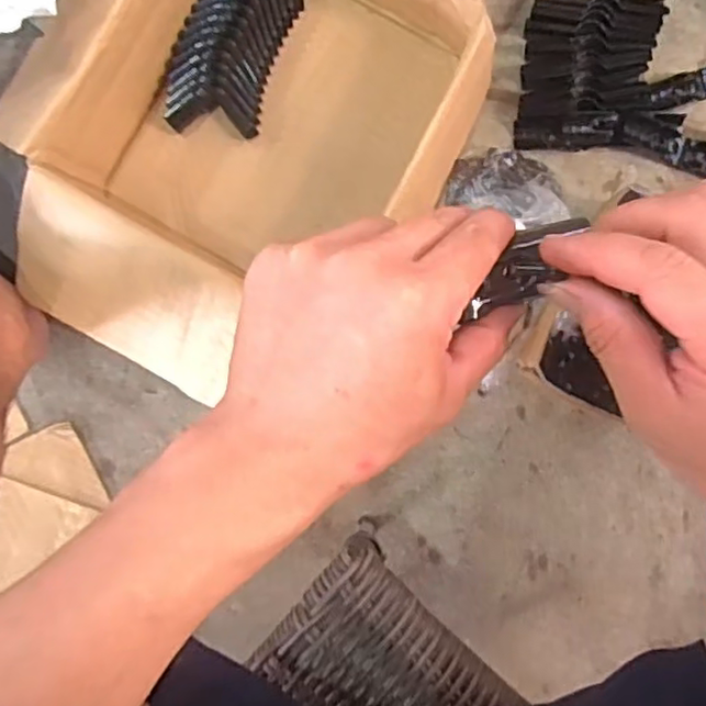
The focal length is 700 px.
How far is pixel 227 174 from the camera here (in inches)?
28.52

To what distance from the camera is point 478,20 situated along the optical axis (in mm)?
586

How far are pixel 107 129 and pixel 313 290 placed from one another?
0.530 m

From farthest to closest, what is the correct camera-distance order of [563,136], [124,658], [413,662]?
[563,136] > [413,662] > [124,658]

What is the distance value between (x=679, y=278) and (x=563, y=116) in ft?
1.673

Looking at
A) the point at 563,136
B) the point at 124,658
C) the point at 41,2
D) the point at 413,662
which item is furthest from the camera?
the point at 563,136

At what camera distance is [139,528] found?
0.862 feet

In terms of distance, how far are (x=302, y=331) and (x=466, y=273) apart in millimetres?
65

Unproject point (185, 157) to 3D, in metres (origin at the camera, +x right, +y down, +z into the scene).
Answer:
(-0.169, -0.200, 0.724)

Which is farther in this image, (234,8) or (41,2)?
(234,8)

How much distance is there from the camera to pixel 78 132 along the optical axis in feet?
2.150

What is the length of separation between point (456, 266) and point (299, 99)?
52.2cm

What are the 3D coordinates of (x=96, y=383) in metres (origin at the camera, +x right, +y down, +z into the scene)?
(-0.258, 0.029, 0.749)

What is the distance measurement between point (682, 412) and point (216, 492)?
0.170 m

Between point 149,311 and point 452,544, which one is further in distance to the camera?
point 452,544

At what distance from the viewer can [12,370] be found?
60.8 cm

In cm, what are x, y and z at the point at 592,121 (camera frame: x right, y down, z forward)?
(24.3, -23.5, 67.5)

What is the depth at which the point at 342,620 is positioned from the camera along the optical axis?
0.519 meters

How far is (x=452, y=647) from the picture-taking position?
20.55 inches

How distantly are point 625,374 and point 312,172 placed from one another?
1.698ft

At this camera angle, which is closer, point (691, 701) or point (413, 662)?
point (691, 701)

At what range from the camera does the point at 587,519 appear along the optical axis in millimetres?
696

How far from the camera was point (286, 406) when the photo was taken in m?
0.261
